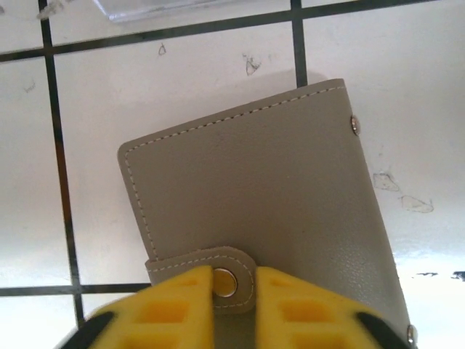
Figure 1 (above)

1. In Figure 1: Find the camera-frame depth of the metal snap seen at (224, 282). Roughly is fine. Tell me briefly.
9 centimeters or so.
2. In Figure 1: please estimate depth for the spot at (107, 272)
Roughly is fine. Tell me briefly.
12 centimeters.
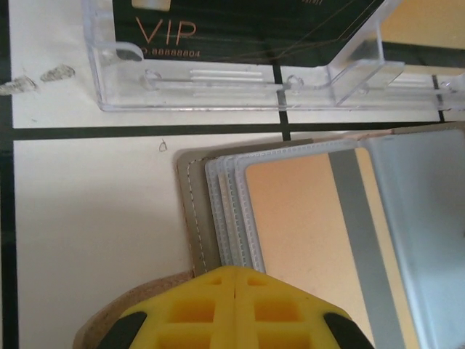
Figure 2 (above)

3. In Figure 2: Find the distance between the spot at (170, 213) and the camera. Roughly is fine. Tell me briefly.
It's roughly 10 centimeters from the lens.
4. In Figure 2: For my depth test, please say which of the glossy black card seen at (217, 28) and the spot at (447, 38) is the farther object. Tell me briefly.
The farther one is the spot at (447, 38).
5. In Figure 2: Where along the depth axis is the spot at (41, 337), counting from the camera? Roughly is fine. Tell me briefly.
I'd say 8 centimeters.
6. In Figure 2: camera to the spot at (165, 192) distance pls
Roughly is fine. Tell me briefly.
That's 10 centimeters.
